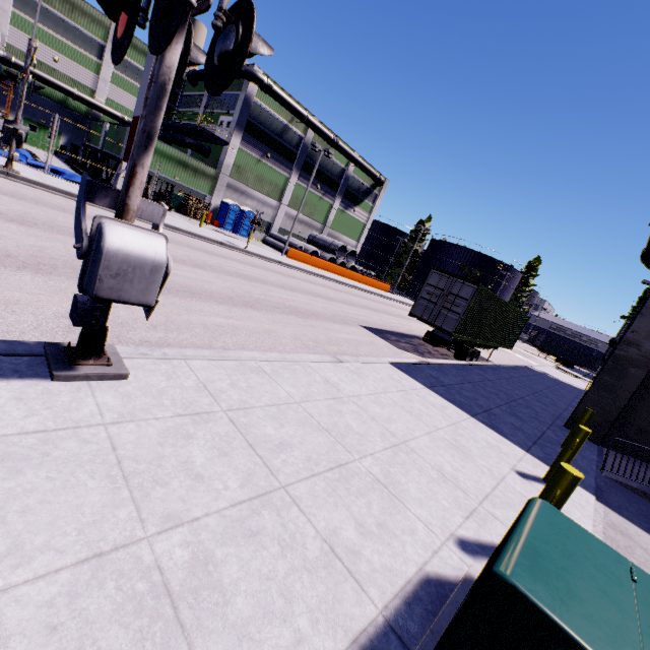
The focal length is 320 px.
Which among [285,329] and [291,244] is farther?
[291,244]

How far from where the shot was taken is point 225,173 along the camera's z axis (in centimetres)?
3250

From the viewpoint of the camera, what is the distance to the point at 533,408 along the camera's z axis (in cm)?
1148

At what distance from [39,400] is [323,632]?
3022 mm

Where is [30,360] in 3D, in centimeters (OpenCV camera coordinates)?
(-309, 37, 341)

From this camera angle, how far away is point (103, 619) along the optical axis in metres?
1.75

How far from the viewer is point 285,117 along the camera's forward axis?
112ft

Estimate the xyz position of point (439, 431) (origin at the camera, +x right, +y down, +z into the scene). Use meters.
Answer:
(2.14, 1.99, 6.09)

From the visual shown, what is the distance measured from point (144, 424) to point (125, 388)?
638 millimetres

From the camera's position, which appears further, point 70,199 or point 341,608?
point 70,199

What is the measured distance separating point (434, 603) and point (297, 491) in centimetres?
144

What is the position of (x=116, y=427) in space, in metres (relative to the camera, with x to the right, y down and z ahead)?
(-1.95, 0.95, 3.03)

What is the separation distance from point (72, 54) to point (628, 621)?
50.9 m

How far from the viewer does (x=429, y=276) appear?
47.0 feet

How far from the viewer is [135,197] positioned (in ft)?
10.7

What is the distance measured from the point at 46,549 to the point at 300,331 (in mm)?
7846

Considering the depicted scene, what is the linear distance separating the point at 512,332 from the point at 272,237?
2767cm

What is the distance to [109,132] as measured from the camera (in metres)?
31.0

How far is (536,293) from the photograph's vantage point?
75.4 meters

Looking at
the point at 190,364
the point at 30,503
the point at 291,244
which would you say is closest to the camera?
the point at 30,503

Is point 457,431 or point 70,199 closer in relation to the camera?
point 457,431

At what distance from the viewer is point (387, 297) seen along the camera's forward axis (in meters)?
37.2

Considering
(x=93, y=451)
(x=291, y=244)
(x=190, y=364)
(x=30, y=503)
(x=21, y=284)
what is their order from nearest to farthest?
(x=30, y=503)
(x=93, y=451)
(x=190, y=364)
(x=21, y=284)
(x=291, y=244)
